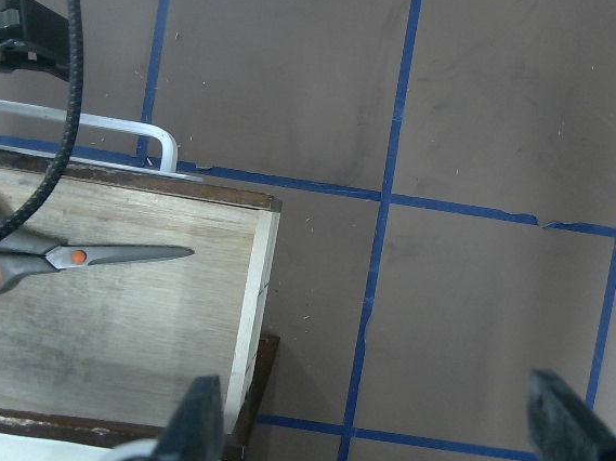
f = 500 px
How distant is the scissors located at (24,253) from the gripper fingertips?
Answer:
31.4 centimeters
